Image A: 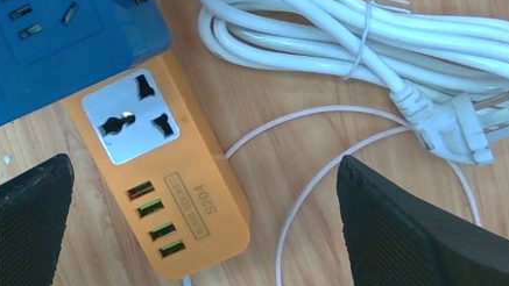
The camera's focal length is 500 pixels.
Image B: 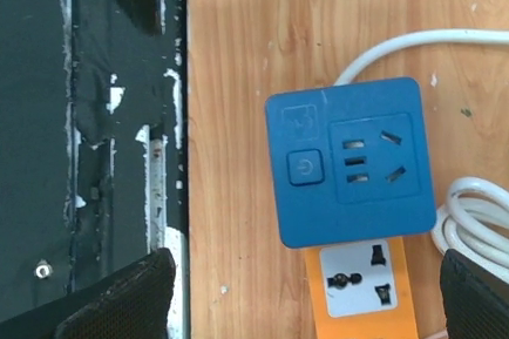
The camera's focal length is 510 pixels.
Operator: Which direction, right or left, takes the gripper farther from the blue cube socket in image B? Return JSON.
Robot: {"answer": "left"}
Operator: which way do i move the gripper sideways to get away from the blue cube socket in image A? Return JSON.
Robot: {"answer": "right"}
